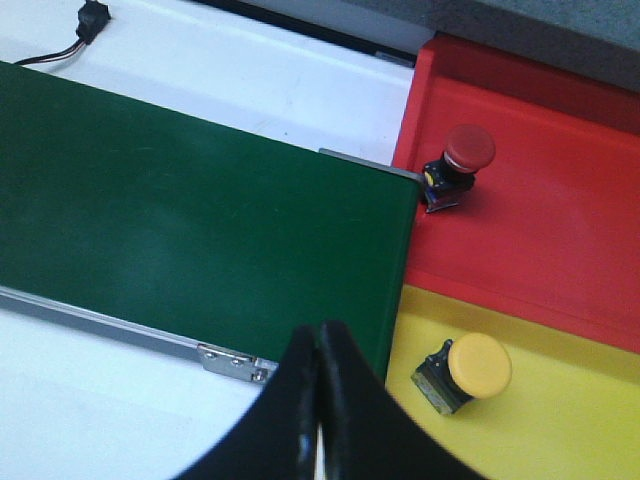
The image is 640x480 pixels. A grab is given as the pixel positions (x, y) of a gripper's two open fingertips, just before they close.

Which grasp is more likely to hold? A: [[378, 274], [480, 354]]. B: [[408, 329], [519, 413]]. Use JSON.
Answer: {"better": "B", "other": "finger_hits_object"}

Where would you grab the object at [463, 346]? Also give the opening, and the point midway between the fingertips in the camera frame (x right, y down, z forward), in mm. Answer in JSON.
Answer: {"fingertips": [[441, 327], [485, 418]], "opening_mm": 60, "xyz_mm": [93, 91, 316]}

